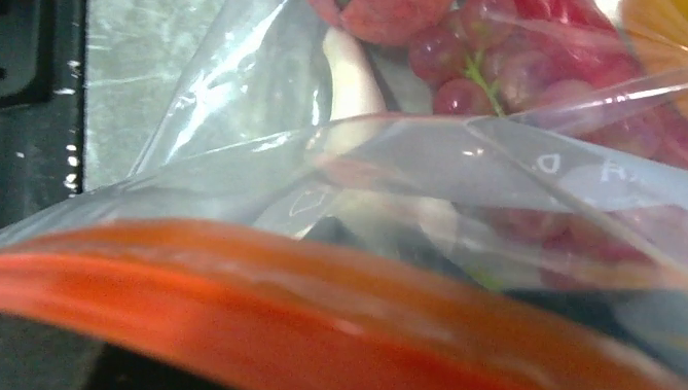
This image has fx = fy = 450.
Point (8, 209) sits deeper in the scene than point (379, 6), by 30 mm.
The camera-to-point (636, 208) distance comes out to 139 mm.
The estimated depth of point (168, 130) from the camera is 183 mm.
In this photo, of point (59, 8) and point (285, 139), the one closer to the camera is point (285, 139).
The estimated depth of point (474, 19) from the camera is 153 mm.
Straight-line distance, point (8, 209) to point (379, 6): 163 mm.
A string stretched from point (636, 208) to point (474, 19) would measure 86 mm.
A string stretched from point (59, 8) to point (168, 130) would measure 81 mm.
